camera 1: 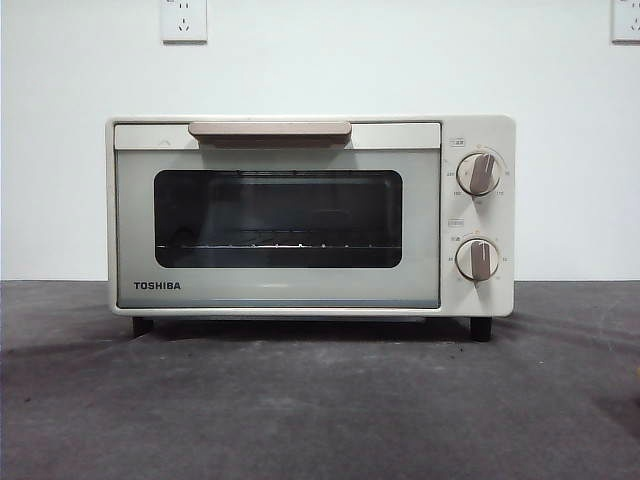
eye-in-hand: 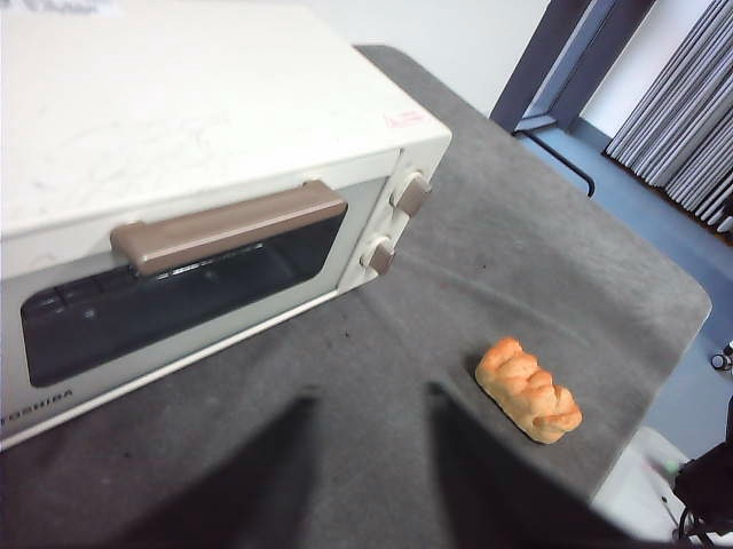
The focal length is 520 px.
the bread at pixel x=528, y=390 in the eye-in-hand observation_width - 59 mm
